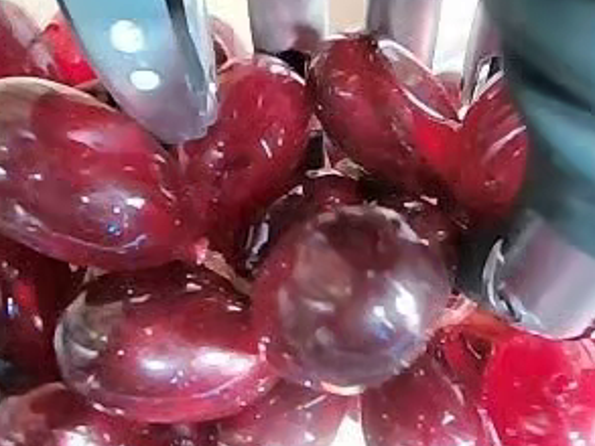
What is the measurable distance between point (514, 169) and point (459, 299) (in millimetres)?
24

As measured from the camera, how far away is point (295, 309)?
0.283 feet

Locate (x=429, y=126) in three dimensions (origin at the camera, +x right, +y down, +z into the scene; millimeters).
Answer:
(22, -16, 107)

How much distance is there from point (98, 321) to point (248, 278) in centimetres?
2.4

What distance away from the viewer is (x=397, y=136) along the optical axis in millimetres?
109

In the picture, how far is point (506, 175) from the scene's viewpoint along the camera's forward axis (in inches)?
3.76

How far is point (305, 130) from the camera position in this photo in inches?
4.50

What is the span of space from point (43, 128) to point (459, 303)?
0.234 ft

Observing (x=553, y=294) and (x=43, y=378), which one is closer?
(x=553, y=294)

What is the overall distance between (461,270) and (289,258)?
0.028 m

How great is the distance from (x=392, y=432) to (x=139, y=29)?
0.075 meters

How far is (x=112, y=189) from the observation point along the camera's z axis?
9.6 cm

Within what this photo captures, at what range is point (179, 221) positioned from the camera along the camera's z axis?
0.103 metres

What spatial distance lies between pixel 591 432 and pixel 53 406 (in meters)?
0.086

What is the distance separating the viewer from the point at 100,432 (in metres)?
0.104

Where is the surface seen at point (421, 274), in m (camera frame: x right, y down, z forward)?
(0.017, 0.007, 0.087)

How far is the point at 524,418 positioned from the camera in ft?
0.338

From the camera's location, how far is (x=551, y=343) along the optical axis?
10.6cm

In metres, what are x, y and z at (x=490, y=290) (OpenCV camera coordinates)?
(0.028, 0.010, 0.091)
